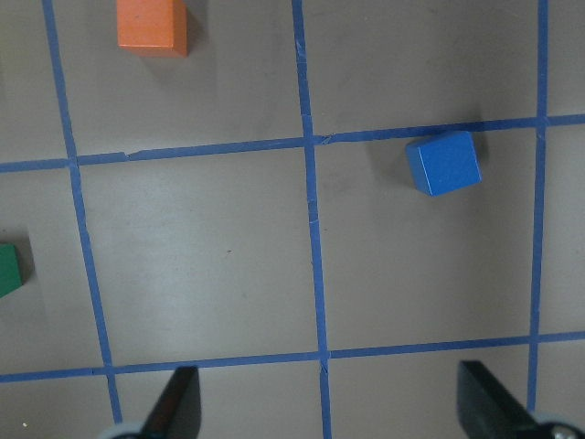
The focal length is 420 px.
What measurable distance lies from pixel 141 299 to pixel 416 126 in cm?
34.4

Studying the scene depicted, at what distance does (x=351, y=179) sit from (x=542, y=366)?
12.14 inches

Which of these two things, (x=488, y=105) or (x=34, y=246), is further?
(x=34, y=246)

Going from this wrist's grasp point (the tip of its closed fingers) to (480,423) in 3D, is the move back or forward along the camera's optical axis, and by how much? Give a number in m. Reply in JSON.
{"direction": "back", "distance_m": 0.033}

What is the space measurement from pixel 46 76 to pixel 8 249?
18.3cm

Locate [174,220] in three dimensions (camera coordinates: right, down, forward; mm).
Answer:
(-126, 0, 448)

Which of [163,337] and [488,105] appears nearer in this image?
[488,105]

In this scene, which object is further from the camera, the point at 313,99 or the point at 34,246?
the point at 34,246

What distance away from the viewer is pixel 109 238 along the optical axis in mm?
451

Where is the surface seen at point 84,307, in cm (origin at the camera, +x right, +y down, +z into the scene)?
(-22.9, 9.5, 46.4)

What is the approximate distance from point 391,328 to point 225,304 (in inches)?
7.34

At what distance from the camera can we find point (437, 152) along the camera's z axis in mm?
384

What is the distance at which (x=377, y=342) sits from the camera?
18.74 inches

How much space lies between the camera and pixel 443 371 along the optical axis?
1.584ft

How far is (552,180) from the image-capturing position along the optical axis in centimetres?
43.9

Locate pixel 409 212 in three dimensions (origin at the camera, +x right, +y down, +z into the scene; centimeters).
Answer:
(12.1, -0.9, 44.6)

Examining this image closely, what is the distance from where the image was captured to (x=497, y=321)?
0.471m

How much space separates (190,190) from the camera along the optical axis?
44.2cm

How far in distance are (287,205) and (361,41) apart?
0.580 ft

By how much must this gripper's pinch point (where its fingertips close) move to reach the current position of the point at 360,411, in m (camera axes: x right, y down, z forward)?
(0.066, 0.163, 0.333)

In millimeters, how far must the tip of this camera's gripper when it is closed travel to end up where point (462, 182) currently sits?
285

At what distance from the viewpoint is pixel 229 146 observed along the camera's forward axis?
433mm

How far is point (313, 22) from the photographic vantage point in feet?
1.342

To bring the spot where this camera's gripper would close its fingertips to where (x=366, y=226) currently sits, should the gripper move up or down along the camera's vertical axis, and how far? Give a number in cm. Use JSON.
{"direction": "up", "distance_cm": 5.2}

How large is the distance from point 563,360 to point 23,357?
61.1cm
